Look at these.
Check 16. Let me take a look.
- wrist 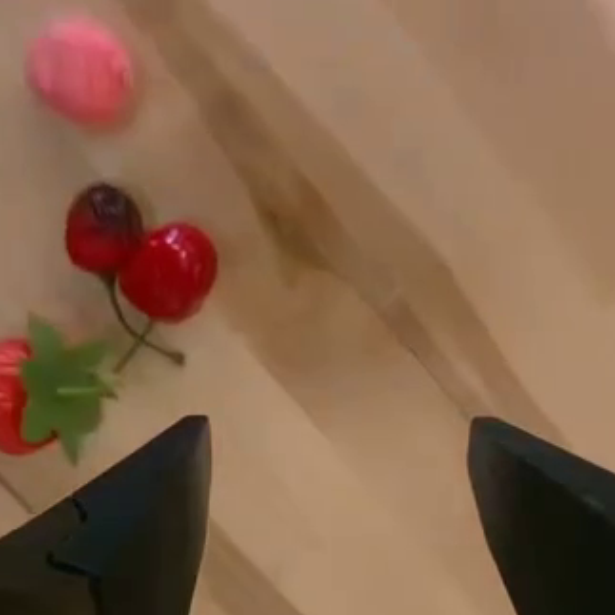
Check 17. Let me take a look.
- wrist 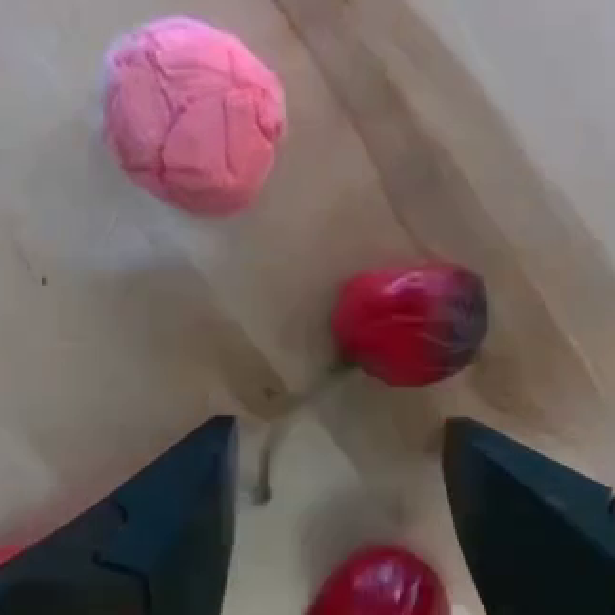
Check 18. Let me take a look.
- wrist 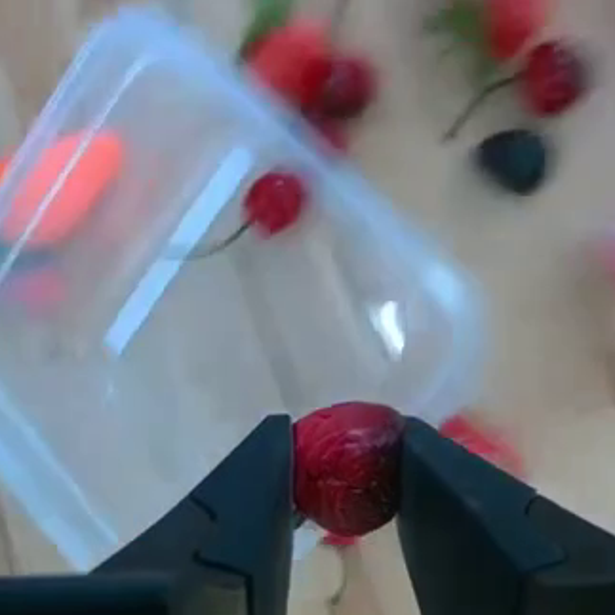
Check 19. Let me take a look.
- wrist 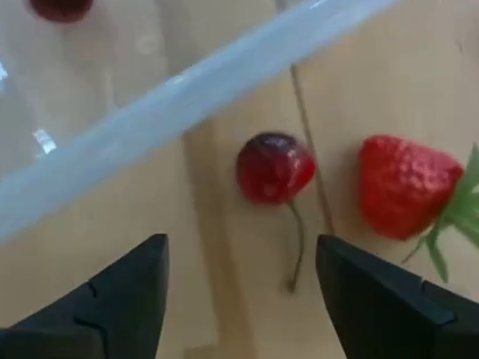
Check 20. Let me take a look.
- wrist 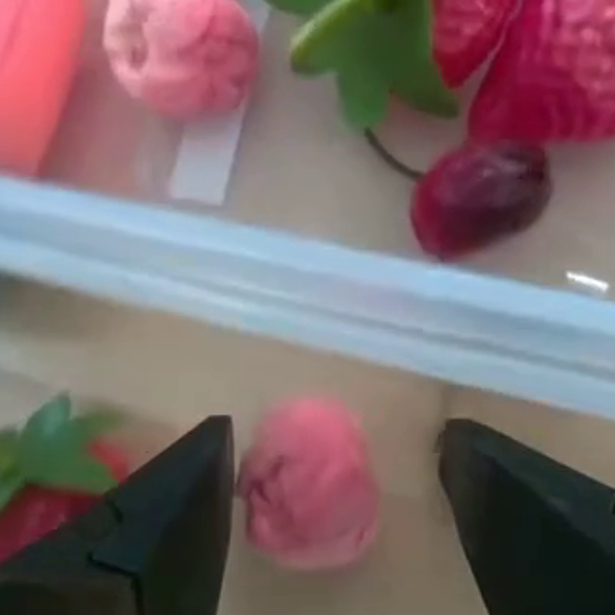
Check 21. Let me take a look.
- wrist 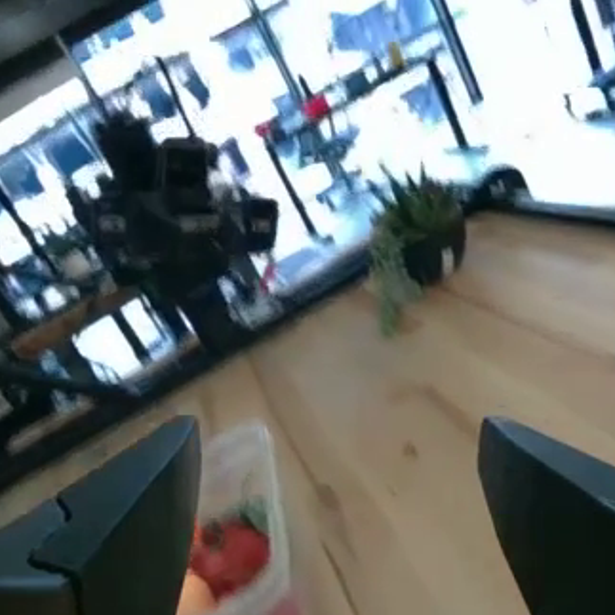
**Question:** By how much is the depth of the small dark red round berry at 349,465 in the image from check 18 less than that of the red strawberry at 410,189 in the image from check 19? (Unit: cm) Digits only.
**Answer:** 2.6

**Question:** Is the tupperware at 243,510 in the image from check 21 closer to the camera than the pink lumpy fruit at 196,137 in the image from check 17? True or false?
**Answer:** false

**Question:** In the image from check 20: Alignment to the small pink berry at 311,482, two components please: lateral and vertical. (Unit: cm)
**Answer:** left by 0.8, down by 0.4

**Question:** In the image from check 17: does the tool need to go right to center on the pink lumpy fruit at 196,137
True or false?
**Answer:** false

